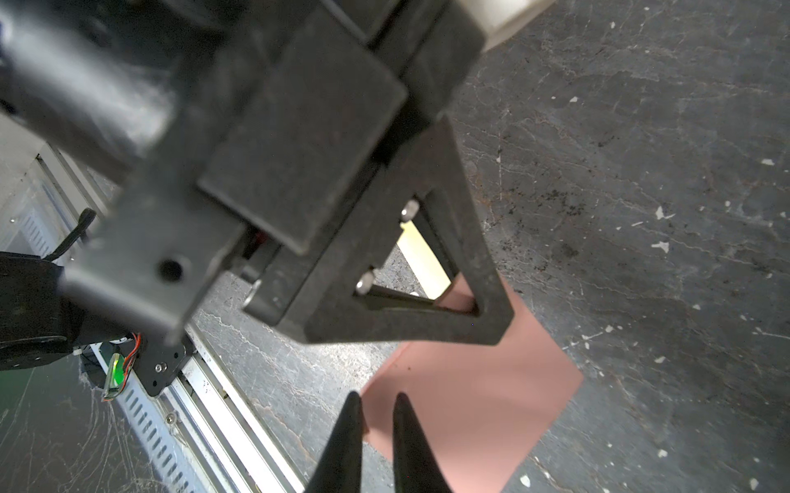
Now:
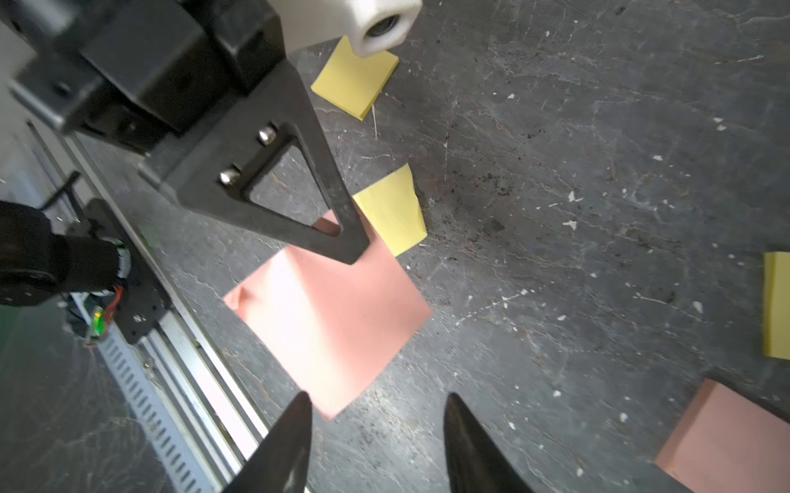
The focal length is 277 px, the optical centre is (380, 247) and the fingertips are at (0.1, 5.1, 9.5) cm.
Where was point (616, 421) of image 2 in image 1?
[745, 489]
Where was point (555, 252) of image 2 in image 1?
[645, 280]
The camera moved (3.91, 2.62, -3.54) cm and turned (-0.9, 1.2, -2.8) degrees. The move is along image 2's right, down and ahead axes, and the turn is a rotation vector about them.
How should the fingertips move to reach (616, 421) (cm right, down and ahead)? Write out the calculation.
Same point in image 1: (745, 489)
Lens distortion: small
Without the rotation = (745, 489) rotated by (0.9, -1.2, 2.8) degrees = (713, 492)
Shift in x = 713 − 616 = 97 px
Pixels from centre = 713 − 380 = 333 px
Depth = (focal length × move right − pixels from centre × move ahead) ÷ shift = (277 × 3.91 − 333 × (-3.54)) ÷ 97 = (1083.07 − (-1178.82)) ÷ 97 = 2261.89 ÷ 97 = 23.3 cm
Right of the camera ≈ 20.0 cm
Down from the camera ≈ 13.7 cm
Offset = (right, down, depth) − fingertips = (20.0, 13.7, 23.3) − (0.1, 5.1, 9.5) = (19.9, 8.6, 13.8) cm
Would closing now pinch that exact spot? no
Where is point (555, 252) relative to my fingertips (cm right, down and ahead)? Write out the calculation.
Same point in image 1: (645, 280)
Lens distortion: small
Without the rotation = (645, 280) rotated by (0.9, -1.2, 2.8) degrees = (632, 287)
Shift in x = 632 − 555 = 77 px
Pixels from centre = 632 − 380 = 252 px
Depth = (focal length × move right − pixels from centre × move ahead) ÷ shift = (277 × 3.91 − 252 × (-3.54)) ÷ 77 = (1083.07 − (-892.08)) ÷ 77 = 1975.15 ÷ 77 = 25.7 cm
Right of the camera = (x − centre x) × depth ÷ focal length = (555 − 380) × 25.7 ÷ 277 = 16.2 cm
Down from the camera = (y − centre y) × depth ÷ focal length = (252 − 247) × 25.7 ÷ 277 = 0.5 cm
Offset = (right, down, depth) − fingertips = (16.2, 0.5, 25.7) − (0.1, 5.1, 9.5) = (16.1, -4.6, 16.2) cm
Would closing now pinch that exact spot? no
